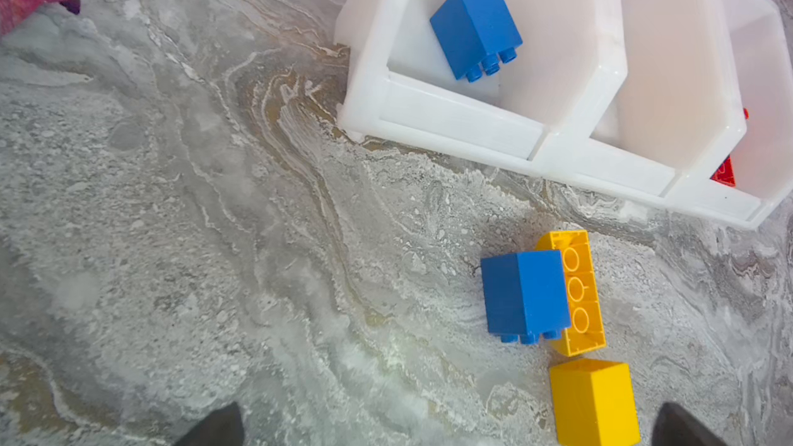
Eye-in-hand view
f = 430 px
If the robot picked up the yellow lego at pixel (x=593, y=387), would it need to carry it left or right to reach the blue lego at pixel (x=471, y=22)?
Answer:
Left.
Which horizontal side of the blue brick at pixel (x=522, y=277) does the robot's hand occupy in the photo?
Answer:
Left.
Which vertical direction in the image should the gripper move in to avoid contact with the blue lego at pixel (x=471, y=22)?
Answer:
Down.
